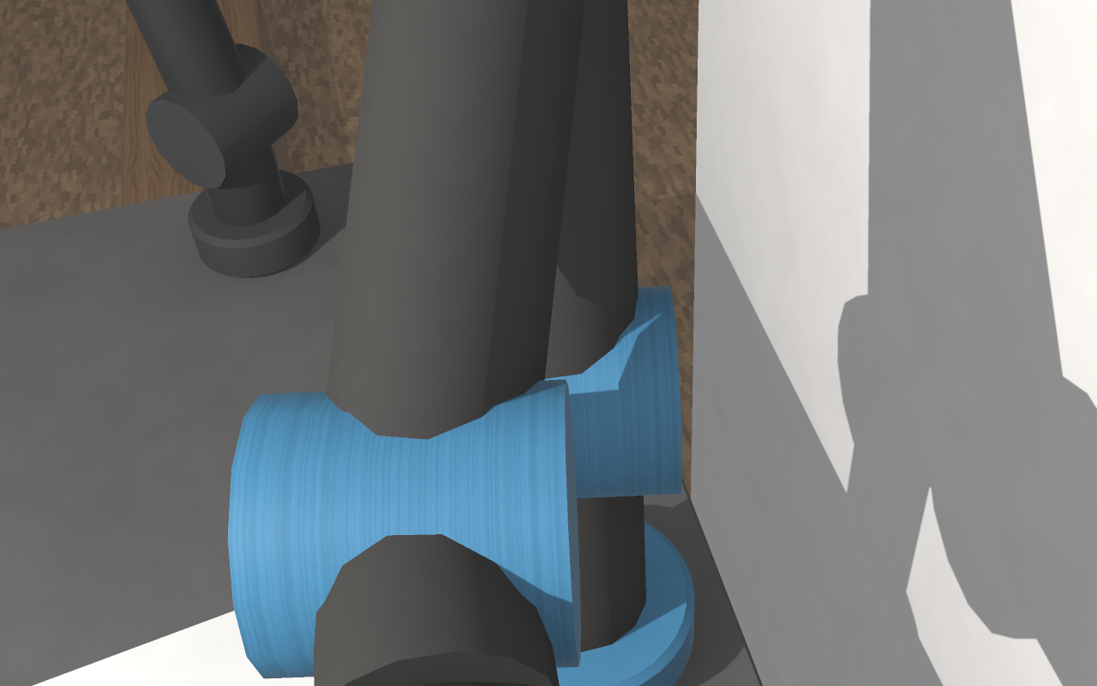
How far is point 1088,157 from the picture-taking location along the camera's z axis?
0.491 meters

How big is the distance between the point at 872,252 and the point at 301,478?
45.2cm

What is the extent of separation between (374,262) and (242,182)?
510mm

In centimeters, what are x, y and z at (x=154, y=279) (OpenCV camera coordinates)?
(-28.0, -4.5, 91.0)

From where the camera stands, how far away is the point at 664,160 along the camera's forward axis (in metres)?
2.095

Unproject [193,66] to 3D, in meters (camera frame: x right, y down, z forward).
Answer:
(-0.224, -0.174, 0.807)

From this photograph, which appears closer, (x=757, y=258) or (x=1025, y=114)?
(x=1025, y=114)

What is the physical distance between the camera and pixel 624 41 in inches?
18.43

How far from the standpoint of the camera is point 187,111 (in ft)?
2.652

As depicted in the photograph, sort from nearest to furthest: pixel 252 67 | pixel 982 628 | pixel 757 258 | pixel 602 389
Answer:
pixel 602 389, pixel 982 628, pixel 252 67, pixel 757 258

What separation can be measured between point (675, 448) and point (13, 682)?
0.403m

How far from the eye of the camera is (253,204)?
2.886 ft

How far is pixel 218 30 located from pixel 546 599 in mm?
561

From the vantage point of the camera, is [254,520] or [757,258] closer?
[254,520]

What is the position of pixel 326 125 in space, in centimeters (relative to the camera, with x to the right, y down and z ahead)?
(-38.8, -37.9, 223.2)

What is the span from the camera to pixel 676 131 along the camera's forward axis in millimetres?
2149

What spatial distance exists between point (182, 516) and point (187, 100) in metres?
0.263

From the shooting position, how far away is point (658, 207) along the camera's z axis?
6.594ft

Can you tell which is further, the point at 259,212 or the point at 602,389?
the point at 259,212

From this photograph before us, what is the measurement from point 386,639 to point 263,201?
0.592 metres

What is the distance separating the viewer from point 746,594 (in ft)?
4.040

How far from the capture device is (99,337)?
0.871 meters

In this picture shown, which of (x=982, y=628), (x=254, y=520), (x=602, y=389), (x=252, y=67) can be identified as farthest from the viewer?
(x=252, y=67)
